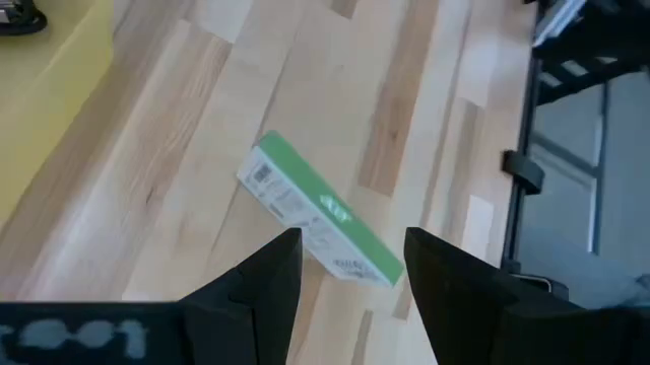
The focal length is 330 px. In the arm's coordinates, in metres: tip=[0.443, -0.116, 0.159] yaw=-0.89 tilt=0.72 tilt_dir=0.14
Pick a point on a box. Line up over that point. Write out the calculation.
Box: pixel (320, 211)
Where the gripper would land: (255, 258)
Error right in the picture ≈ 0.018 m
Error up in the picture ≈ 0.024 m
Picture right, in the arm's axes = (cos(yaw), sin(yaw)) = (cos(-0.89), sin(-0.89)) = (0.629, -0.777)
Picture up, in the arm's axes = (-sin(yaw), cos(yaw)) = (0.777, 0.629)
Move = error right × picture right + error up × picture up = 0.018 × (0.629, -0.777) + 0.024 × (0.777, 0.629) = (0.030, 0.001) m
Target = tip + move = (0.443, -0.116) + (0.030, 0.001) = (0.473, -0.115) m
Distance to move = √(0.030² + 0.001²) = 0.030 m
Already lined up (within 0.02 m)? 0.030 ≥ 0.02, so no
